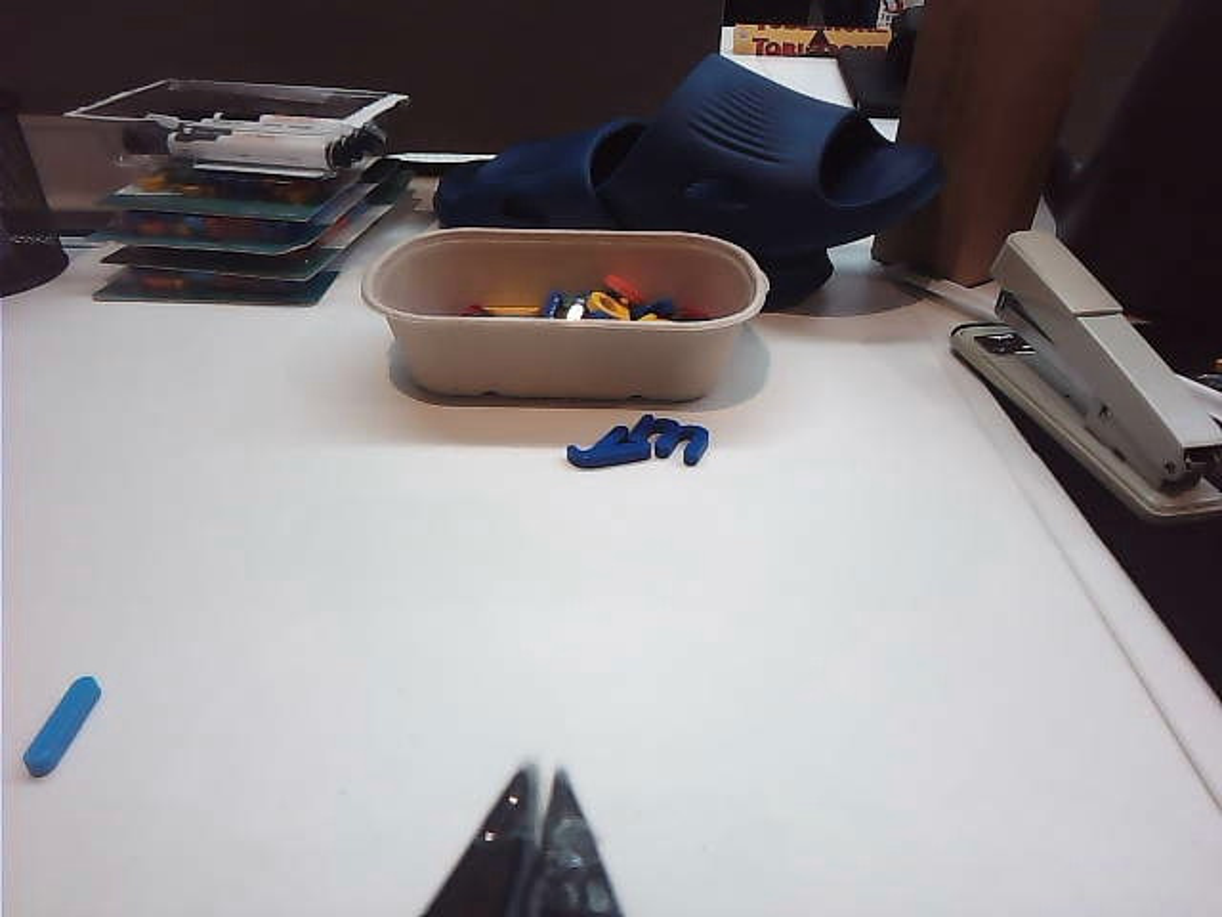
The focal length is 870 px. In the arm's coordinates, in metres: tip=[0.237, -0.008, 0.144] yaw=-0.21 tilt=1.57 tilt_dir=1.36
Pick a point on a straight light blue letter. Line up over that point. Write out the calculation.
Straight light blue letter: at (62, 723)
Spot straight below the gripper: below the picture
Offset right in the picture ~ -0.155 m
Offset up in the picture ~ 0.109 m
Picture right, in the arm's axes = (cos(yaw), sin(yaw)) = (cos(-0.21), sin(-0.21)) = (0.978, -0.208)
Picture up, in the arm's axes = (-sin(yaw), cos(yaw)) = (0.208, 0.978)
Move = offset right * picture right + offset up * picture up = -0.155 * (0.978, -0.208) + 0.109 * (0.208, 0.978) = (-0.129, 0.139) m
Target = tip + move = (0.237, -0.008) + (-0.129, 0.139) = (0.108, 0.131) m
Distance to move = sqrt((-0.129)**2 + 0.139**2) = 0.190 m
Lined up to begin with (within 0.02 m)? 0.190 >= 0.02, so no
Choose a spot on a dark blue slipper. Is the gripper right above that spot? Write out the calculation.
Dark blue slipper: at (726, 157)
Spot straight below the gripper: below the picture
Offset right in the picture ~ 0.057 m
Offset up in the picture ~ 0.418 m
Picture right, in the arm's axes = (cos(yaw), sin(yaw)) = (cos(-0.21), sin(-0.21)) = (0.978, -0.208)
Picture up, in the arm's axes = (-sin(yaw), cos(yaw)) = (0.208, 0.978)
Move = offset right * picture right + offset up * picture up = 0.057 * (0.978, -0.208) + 0.418 * (0.208, 0.978) = (0.143, 0.397) m
Target = tip + move = (0.237, -0.008) + (0.143, 0.397) = (0.380, 0.389) m
Distance to move = sqrt(0.143**2 + 0.397**2) = 0.422 m
Lined up (within 0.02 m)? 0.422 >= 0.02, so no
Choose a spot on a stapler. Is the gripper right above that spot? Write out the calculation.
Stapler: at (1106, 375)
Spot straight below the gripper: below the picture
Offset right in the picture ~ 0.206 m
Offset up in the picture ~ 0.270 m
Picture right, in the arm's axes = (cos(yaw), sin(yaw)) = (cos(-0.21), sin(-0.21)) = (0.978, -0.208)
Picture up, in the arm's axes = (-sin(yaw), cos(yaw)) = (0.208, 0.978)
Move = offset right * picture right + offset up * picture up = 0.206 * (0.978, -0.208) + 0.270 * (0.208, 0.978) = (0.258, 0.221) m
Target = tip + move = (0.237, -0.008) + (0.258, 0.221) = (0.495, 0.213) m
Distance to move = sqrt(0.258**2 + 0.221**2) = 0.340 m
Lined up (within 0.02 m)? 0.340 >= 0.02, so no
